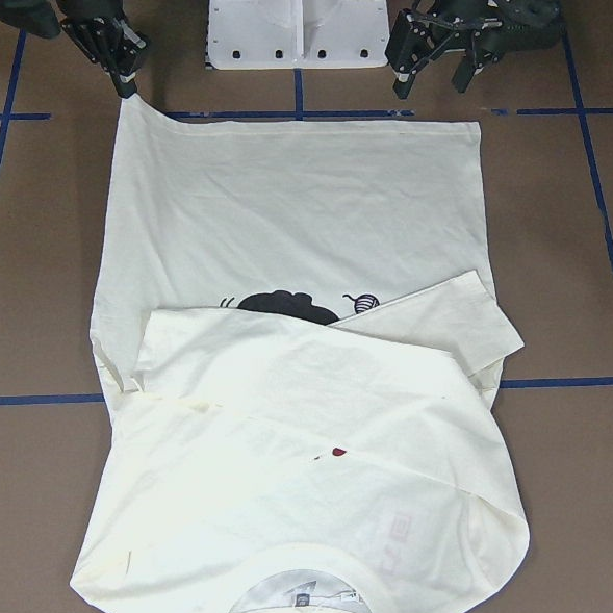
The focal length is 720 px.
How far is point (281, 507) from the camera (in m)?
0.778
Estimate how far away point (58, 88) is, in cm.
100.4
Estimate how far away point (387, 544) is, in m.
0.764
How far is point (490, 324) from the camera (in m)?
0.876
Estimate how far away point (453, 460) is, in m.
0.801
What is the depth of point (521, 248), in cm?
92.8
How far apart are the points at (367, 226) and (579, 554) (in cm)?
45.8
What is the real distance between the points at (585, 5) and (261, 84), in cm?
52.5
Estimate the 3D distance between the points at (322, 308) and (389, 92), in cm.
35.0
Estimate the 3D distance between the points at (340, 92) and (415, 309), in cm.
35.0
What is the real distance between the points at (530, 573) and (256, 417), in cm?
33.8
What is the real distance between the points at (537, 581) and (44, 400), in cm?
57.7
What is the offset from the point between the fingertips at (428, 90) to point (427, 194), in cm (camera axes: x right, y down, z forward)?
1.2, 10.1, 12.9
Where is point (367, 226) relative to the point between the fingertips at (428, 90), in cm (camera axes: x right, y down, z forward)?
-6.7, 14.6, 10.4
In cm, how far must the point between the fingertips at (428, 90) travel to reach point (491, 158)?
19.3
